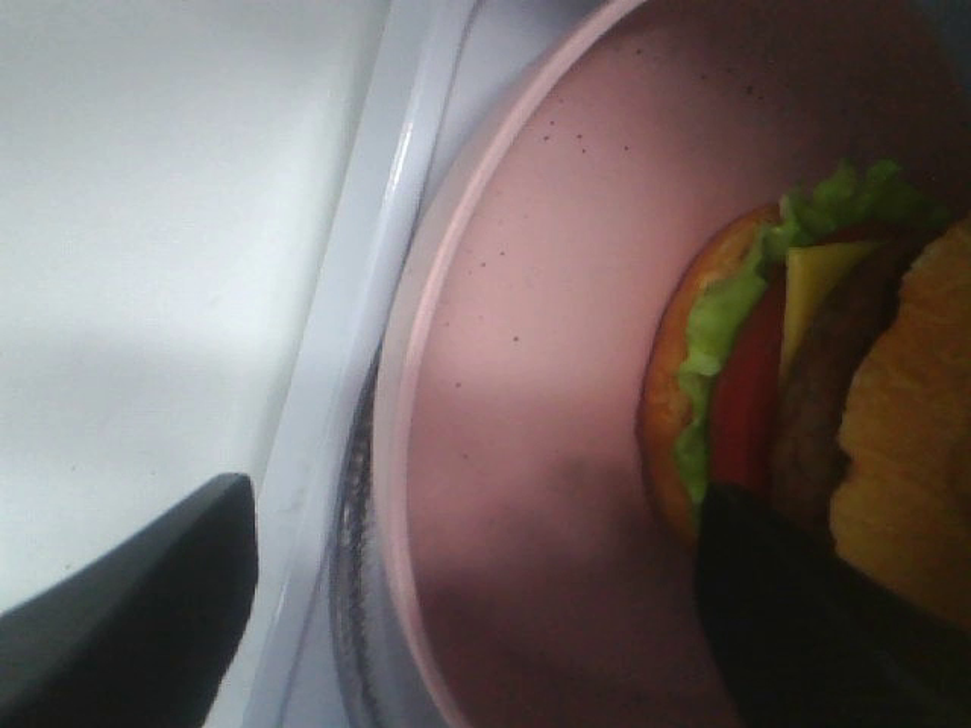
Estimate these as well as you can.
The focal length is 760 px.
(1) How far must the end effector move forward until its tips are level with the burger near (789, 381)? [m] Number only.
Solution: 0.04
(2) You're looking through the wrist camera. How would you move to aim straight at the pink plate near (531, 381)? [m] Number only. Positive means left and down.
Solution: -0.01, 0.00
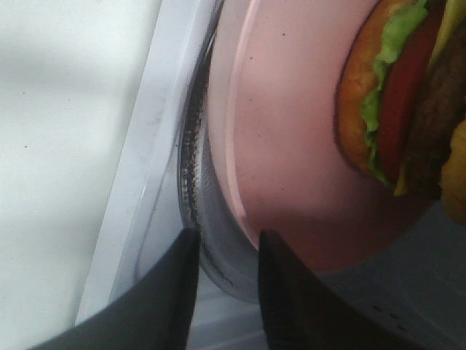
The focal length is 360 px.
(3) How far must the end effector move forward until its tips are level with the burger near (397, 110)? [m] Number only.
Solution: 0.05
(4) You're looking through the wrist camera. How would you move to aim straight at the round pink plate near (291, 146)? [m] Number only. Count left and down as positive.
Solution: -0.03, -0.02
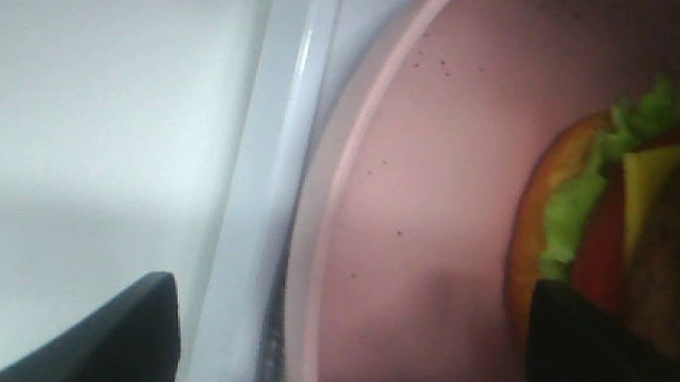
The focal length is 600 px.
(5) How far must the end effector move forward until its tips are level with the round pink plate near (421, 197)? [m] Number only.
Solution: 0.04
